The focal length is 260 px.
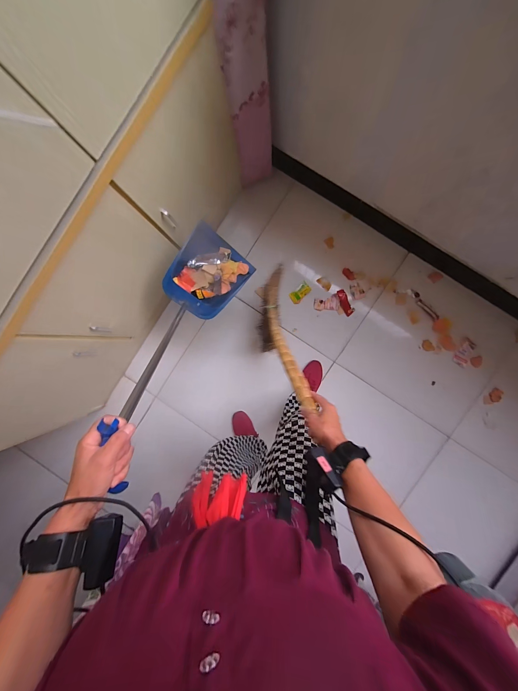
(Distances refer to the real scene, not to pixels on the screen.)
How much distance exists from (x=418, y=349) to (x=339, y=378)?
388 mm

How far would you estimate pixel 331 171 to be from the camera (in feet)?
3.605

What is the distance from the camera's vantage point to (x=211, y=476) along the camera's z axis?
18.11 inches

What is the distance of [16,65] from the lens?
36.2 cm

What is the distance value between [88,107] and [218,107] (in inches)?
15.78

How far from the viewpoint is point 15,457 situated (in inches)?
57.95

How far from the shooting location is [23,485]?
60.70 inches

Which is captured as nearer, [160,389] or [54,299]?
[54,299]

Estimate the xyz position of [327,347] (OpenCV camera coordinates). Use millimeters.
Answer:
(321, 9, 1208)

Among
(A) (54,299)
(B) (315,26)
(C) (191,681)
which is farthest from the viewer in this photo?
(B) (315,26)

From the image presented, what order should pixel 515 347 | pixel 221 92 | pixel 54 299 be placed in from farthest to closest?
pixel 515 347, pixel 221 92, pixel 54 299

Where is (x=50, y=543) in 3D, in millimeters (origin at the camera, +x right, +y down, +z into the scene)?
(-238, 225, 295)

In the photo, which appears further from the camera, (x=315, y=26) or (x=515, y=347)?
(x=515, y=347)

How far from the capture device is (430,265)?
116.1 cm

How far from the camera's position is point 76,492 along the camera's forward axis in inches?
12.79

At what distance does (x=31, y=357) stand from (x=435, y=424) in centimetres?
157.6

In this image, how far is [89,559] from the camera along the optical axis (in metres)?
0.303

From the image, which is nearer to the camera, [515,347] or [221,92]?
[221,92]

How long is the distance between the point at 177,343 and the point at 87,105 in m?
0.883

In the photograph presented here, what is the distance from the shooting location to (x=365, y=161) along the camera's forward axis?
1003 mm

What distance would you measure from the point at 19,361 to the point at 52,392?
233mm

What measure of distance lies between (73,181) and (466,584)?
1786 millimetres

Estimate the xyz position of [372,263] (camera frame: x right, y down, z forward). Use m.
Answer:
(0.517, -0.375, 1.184)
